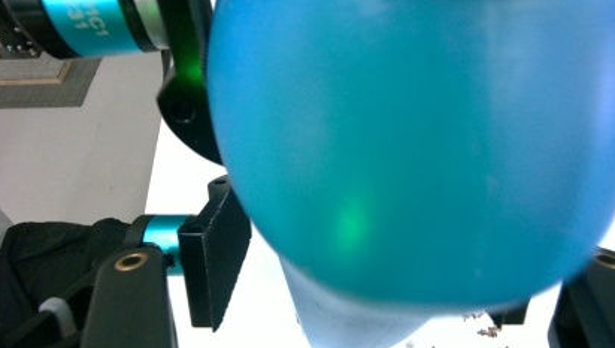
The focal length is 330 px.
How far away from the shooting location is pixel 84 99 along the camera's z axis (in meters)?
1.157

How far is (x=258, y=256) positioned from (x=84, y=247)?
231 millimetres

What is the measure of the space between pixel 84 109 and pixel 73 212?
407mm

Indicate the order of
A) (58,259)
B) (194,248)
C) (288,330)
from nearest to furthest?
(194,248)
(288,330)
(58,259)

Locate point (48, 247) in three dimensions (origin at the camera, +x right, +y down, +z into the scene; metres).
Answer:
(-0.267, 0.076, 0.334)

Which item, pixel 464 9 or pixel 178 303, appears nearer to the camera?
pixel 464 9

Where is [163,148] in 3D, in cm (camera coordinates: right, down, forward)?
(-12.4, -2.2, 28.1)

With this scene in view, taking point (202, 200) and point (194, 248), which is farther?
point (202, 200)

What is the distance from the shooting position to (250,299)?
21.6 centimetres

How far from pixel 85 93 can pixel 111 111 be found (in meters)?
0.153

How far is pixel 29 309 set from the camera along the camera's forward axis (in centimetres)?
28.5

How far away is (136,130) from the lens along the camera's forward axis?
1.069 meters

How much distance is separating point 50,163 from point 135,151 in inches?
10.51

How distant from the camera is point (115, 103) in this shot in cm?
113.9

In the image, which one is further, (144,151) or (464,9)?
(144,151)

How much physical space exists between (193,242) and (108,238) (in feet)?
1.143

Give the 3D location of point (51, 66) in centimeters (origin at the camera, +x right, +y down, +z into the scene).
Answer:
(-96.4, -40.5, 121.8)

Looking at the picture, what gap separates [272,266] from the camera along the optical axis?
22.7cm

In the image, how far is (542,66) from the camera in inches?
1.93

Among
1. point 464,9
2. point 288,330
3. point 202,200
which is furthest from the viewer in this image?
point 202,200

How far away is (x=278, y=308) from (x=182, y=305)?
6.3cm

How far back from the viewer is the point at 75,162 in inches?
39.97

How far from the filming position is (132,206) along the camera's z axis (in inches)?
36.23
